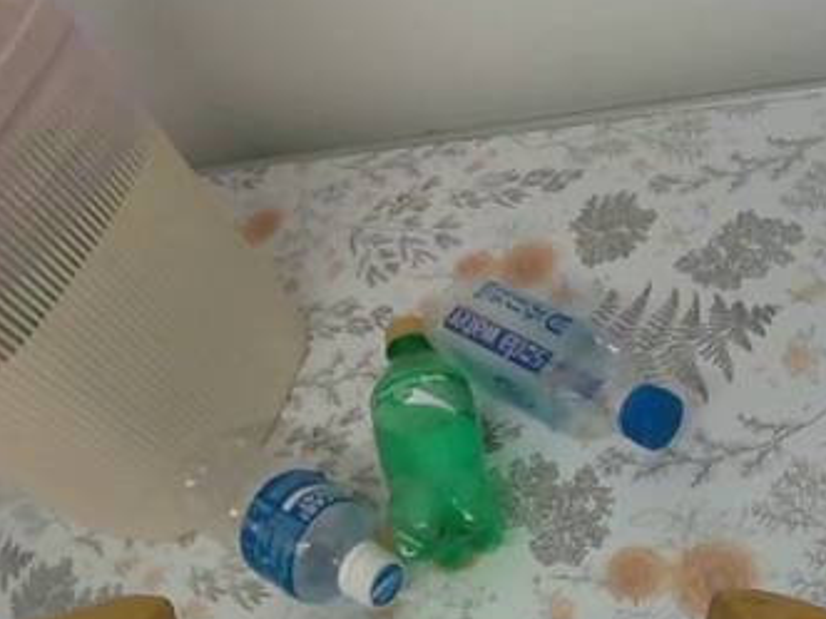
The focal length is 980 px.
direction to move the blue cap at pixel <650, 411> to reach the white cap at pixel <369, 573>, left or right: left
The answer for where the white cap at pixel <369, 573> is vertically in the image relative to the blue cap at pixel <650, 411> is down.
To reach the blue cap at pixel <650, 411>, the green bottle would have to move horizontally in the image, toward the right.
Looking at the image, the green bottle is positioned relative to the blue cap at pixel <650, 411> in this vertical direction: down.
